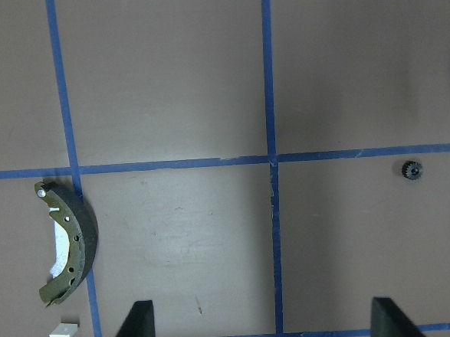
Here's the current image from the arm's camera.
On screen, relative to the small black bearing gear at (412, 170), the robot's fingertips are lower.
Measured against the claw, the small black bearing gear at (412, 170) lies right.
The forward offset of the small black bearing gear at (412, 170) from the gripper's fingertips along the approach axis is 27.4 cm.
